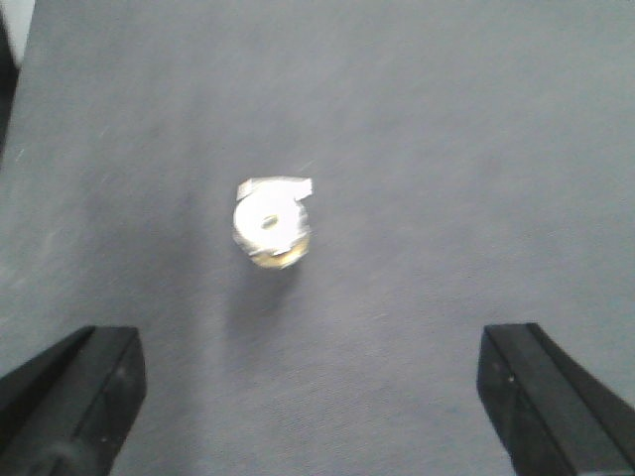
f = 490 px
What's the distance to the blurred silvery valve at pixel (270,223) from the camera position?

Around 30.5 centimeters

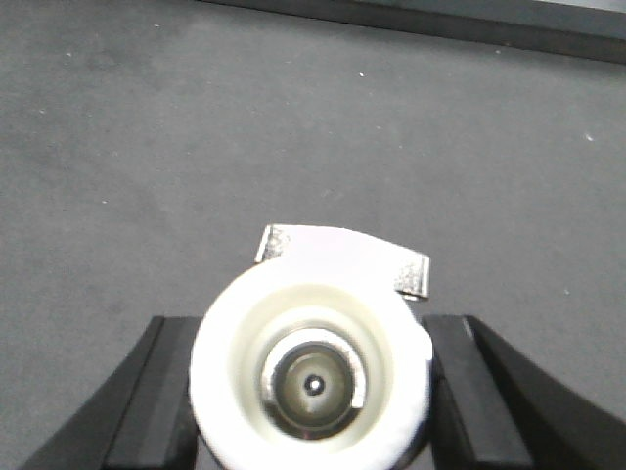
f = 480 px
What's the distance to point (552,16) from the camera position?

Around 71.9 centimeters

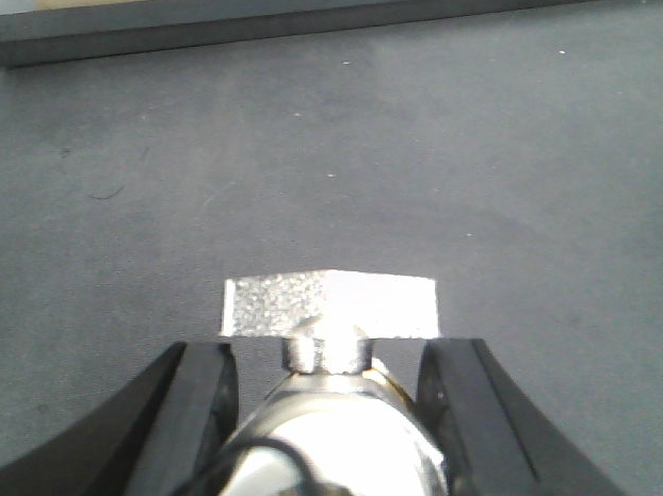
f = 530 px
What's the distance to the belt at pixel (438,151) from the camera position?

Around 65.4 centimeters

